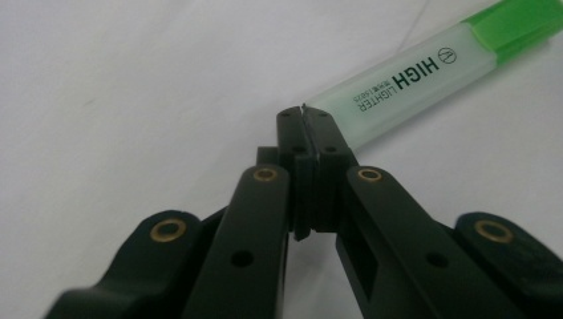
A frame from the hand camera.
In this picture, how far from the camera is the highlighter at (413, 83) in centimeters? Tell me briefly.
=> Approximately 11.5 centimetres.
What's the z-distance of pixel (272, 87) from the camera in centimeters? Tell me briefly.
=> I'd estimate 12.4 centimetres.
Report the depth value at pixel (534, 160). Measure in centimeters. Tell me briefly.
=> About 11.7 centimetres from the camera.
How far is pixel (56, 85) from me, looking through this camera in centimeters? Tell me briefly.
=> Maybe 12.5 centimetres.
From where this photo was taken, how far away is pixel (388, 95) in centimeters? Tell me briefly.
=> Pixel (388, 95) sits about 11.4 centimetres away.
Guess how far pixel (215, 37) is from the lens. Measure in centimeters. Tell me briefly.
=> That's 13.0 centimetres.
